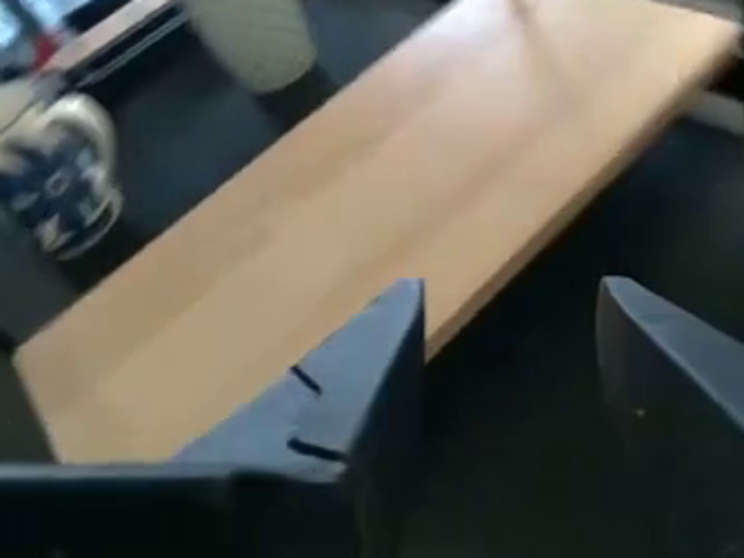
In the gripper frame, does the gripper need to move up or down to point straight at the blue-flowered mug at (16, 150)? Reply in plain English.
In the gripper frame, pointing straight at the blue-flowered mug at (16, 150) requires the gripper to move down.
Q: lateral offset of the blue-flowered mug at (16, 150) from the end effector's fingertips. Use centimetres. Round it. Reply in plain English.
The lateral shift required before the jaws line up with the blue-flowered mug at (16, 150) is 27 cm to the left.
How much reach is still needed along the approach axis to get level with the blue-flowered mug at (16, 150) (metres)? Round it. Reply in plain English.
Only counting the approach direction, the blue-flowered mug at (16, 150) is forward of the fingertip plane by 0.31 m.
